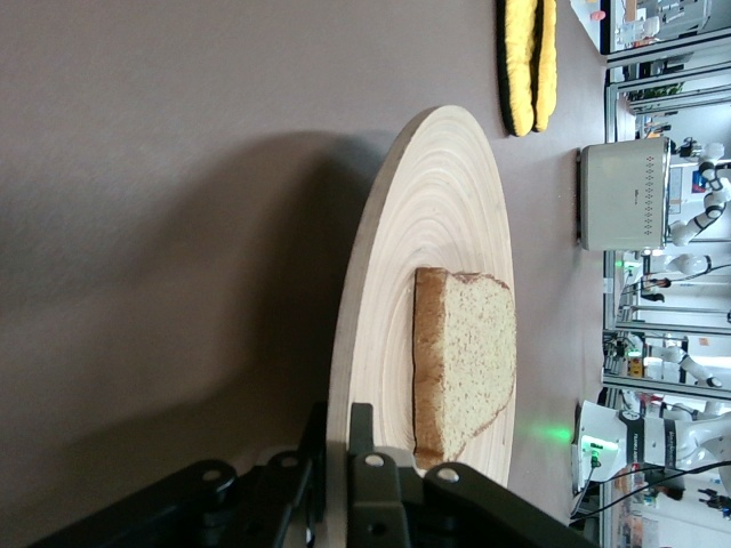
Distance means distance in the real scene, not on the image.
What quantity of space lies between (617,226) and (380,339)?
96.2 centimetres

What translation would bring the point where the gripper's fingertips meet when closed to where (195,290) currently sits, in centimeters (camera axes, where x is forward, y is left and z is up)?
(0.1, 5.5, 5.8)

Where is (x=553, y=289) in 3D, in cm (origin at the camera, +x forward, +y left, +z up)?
(79.1, -33.0, -1.9)

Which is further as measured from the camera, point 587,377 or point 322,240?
point 587,377

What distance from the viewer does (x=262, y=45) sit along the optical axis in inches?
7.52

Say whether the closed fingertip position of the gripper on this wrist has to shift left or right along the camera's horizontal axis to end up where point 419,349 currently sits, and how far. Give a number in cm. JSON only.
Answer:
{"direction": "right", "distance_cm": 3.9}

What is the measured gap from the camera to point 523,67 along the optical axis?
519 millimetres

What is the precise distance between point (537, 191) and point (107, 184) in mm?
637

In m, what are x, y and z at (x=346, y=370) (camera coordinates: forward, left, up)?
(0.139, 0.007, -0.029)

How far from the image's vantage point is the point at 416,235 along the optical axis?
0.24m

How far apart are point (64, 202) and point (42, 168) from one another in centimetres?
1.0

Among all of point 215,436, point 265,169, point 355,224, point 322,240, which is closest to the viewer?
point 215,436

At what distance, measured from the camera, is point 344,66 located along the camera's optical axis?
0.797 feet

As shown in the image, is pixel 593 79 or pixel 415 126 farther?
pixel 593 79

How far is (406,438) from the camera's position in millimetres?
241

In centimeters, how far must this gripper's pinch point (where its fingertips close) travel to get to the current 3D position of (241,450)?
4.9

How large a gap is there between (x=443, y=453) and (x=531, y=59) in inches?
19.97

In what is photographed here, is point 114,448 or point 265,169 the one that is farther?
point 265,169

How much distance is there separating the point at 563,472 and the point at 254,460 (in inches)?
36.59

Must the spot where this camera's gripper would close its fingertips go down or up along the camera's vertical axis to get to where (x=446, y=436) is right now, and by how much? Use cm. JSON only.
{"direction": "down", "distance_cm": 2.6}

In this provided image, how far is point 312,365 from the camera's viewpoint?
0.733 feet

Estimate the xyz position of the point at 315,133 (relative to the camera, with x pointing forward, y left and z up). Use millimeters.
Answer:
(223, 27, 74)

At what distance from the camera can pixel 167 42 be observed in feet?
0.50

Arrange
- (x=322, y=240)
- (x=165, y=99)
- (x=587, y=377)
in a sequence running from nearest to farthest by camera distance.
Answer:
(x=165, y=99), (x=322, y=240), (x=587, y=377)

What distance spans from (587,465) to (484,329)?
0.98m

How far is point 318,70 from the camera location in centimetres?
22.4

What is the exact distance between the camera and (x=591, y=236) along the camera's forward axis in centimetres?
102.3
